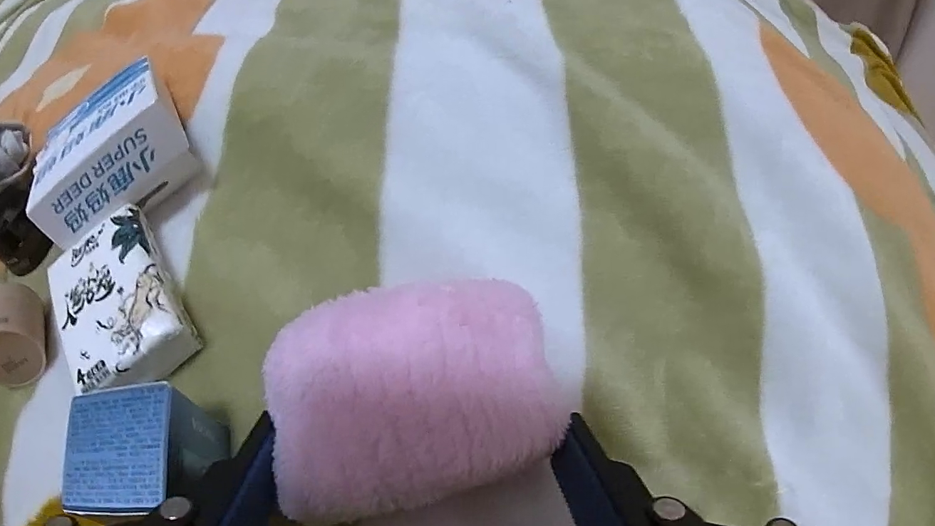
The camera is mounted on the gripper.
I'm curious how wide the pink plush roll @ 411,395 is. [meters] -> approx. 0.065 m
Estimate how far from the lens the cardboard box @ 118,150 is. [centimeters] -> approx. 11.7 cm
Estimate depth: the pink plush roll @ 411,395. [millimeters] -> approx. 91 mm
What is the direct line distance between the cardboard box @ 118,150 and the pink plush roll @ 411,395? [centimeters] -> approx. 12.6 cm
